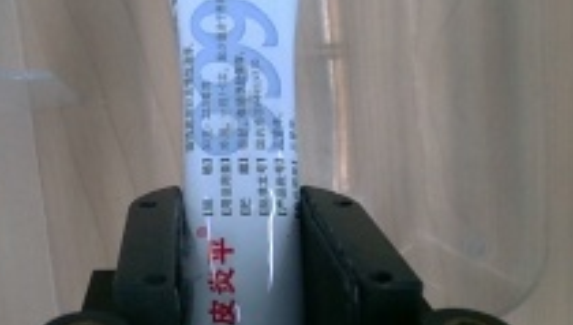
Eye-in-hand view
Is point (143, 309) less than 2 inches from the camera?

no

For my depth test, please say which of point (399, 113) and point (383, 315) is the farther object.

point (399, 113)

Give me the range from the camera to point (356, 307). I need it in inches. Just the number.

3.0

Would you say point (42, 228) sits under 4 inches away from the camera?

no

